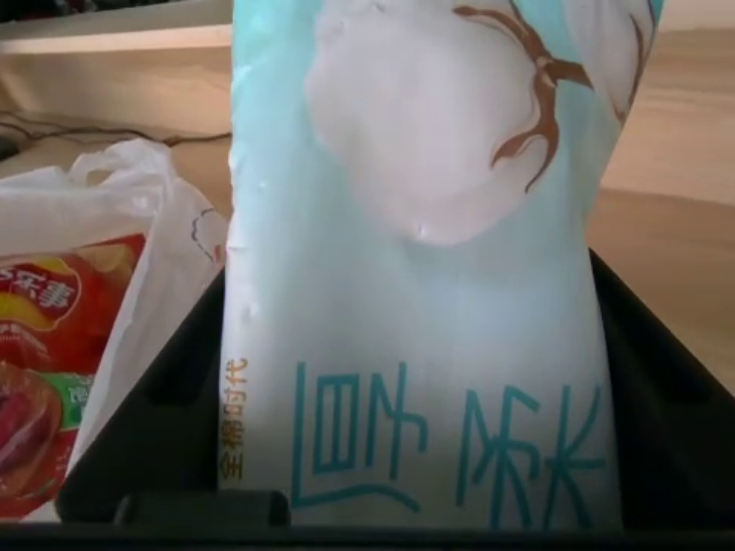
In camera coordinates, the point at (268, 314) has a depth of 8 centimetres.
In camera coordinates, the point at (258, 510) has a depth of 6 centimetres.
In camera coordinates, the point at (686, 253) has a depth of 33 centimetres.
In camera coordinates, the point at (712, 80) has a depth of 32 centimetres.
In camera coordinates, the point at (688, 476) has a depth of 7 centimetres.
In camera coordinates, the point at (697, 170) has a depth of 36 centimetres.
